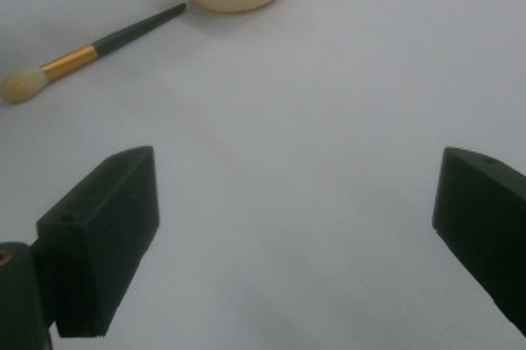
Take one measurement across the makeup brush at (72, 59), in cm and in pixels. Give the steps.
Real size ≈ 18.1 cm
Endpoints: (0, 96), (184, 4)
Apparent size = √((184 - 0)² + (96 - 4)²) = 206 px
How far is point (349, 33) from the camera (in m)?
0.330
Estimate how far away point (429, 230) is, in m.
0.195
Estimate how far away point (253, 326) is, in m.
0.169
